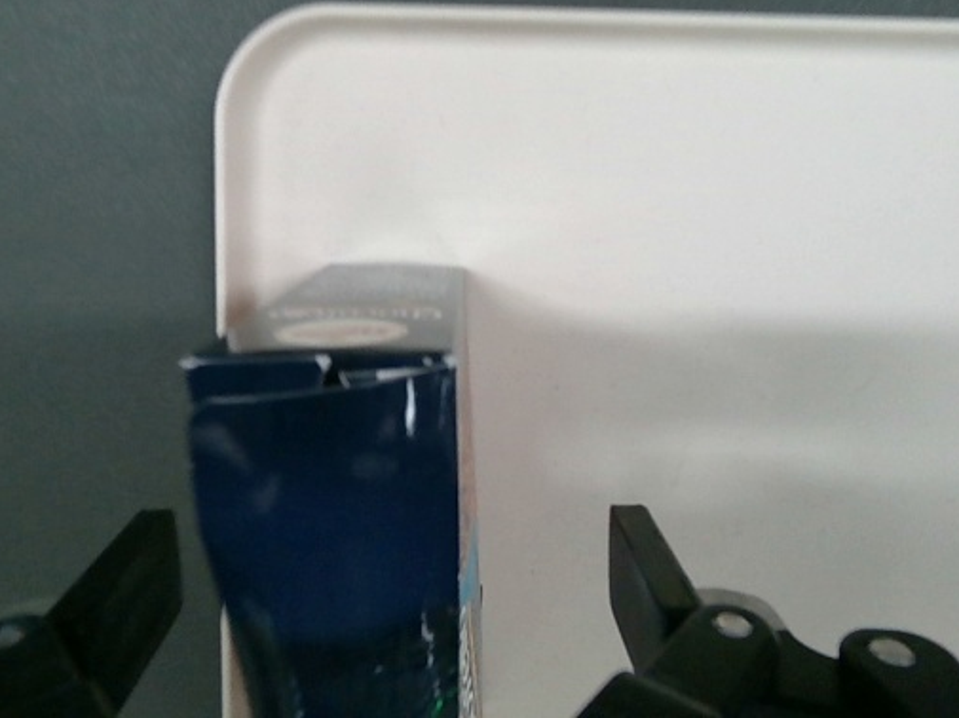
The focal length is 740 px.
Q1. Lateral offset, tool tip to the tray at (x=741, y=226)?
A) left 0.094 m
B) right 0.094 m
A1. B

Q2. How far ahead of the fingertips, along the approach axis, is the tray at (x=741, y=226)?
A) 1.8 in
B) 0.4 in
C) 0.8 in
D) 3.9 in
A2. A

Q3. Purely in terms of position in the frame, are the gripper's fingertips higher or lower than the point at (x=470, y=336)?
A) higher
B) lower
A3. B

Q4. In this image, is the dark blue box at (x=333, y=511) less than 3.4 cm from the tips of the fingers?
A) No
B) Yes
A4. A

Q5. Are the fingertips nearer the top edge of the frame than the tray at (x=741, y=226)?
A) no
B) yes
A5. A

